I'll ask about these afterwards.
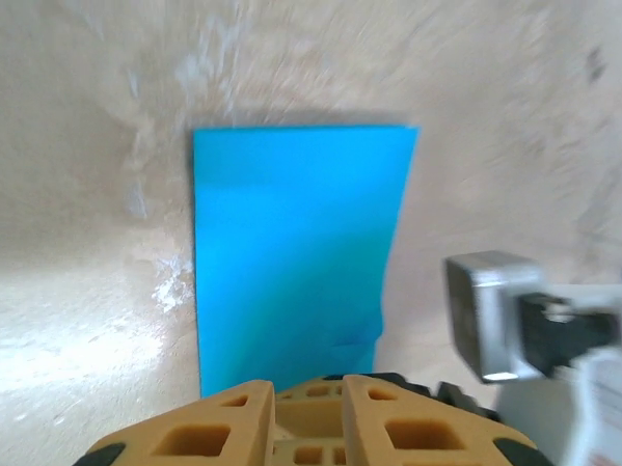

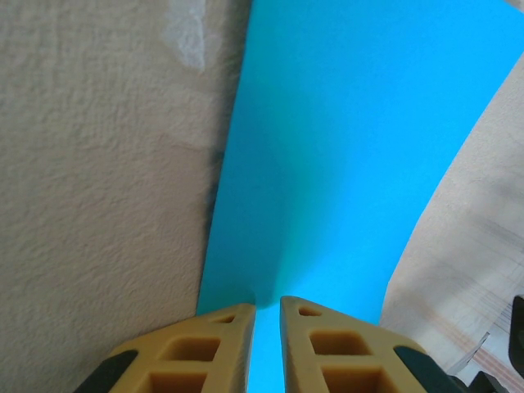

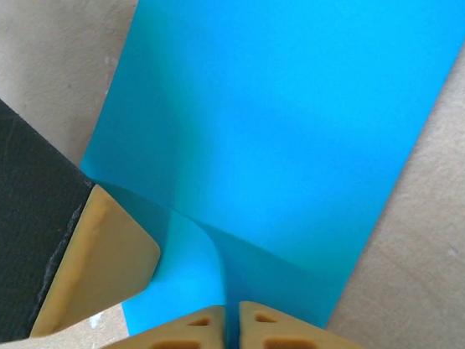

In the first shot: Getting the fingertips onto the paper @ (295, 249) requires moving 0.1 in to the left, 0.1 in up and 2.7 in forward.
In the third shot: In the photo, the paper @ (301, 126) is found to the right of the gripper.
